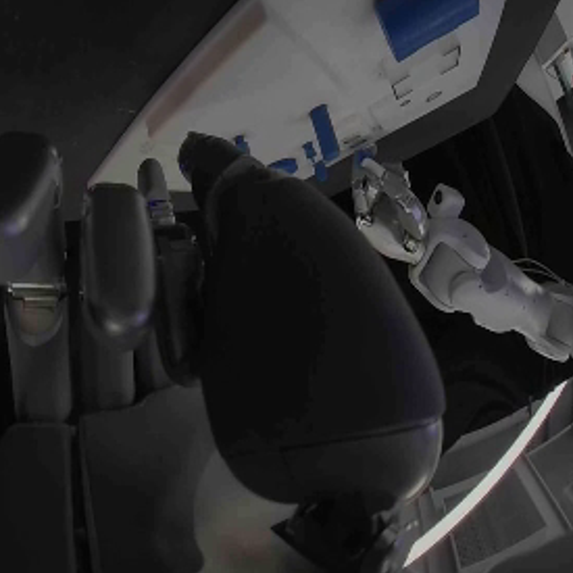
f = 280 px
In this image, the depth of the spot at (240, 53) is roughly 4.8 inches.
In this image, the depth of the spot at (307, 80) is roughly 6.9 inches.
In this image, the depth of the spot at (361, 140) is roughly 15.3 inches.
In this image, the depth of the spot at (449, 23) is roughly 5.0 inches.
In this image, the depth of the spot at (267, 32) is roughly 4.6 inches.
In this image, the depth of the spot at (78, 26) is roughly 3.1 inches.
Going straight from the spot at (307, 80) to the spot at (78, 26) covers 5.9 inches.
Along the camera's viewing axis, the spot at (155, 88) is 5.8 inches out.
